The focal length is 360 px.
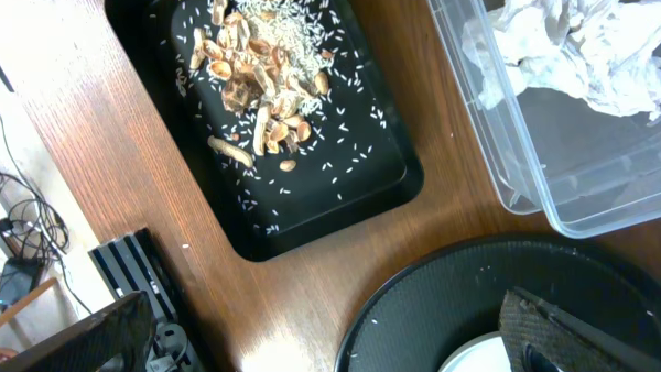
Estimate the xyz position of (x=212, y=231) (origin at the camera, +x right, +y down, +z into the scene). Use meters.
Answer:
(-0.125, 0.048, 0.377)

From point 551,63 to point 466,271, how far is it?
8.03 inches

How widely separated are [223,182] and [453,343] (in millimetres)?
296

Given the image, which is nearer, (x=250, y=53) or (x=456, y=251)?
(x=250, y=53)

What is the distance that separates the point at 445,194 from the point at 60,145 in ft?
1.304

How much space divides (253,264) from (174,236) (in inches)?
3.55

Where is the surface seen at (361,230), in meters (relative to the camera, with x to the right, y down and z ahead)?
(0.032, 0.045, 0.363)

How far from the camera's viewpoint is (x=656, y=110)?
0.996 ft

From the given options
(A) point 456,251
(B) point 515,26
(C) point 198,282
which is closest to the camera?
(B) point 515,26

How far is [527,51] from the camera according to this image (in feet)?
0.848

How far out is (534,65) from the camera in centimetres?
27.3

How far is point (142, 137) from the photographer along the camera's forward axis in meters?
0.359

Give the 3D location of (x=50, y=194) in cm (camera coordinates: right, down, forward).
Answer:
(-98.2, 2.9, 124.0)

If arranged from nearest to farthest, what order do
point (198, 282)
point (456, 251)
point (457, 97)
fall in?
point (457, 97), point (456, 251), point (198, 282)

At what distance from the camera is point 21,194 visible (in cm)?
126.0

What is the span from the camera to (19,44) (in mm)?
348

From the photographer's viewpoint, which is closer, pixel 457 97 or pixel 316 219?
pixel 457 97

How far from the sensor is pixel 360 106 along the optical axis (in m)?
0.333

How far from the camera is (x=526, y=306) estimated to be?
0.084m

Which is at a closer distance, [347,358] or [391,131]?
[391,131]

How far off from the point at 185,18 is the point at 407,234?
29.6cm

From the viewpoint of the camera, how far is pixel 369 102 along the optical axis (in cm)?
33.2

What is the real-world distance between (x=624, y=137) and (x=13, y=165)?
1657 mm
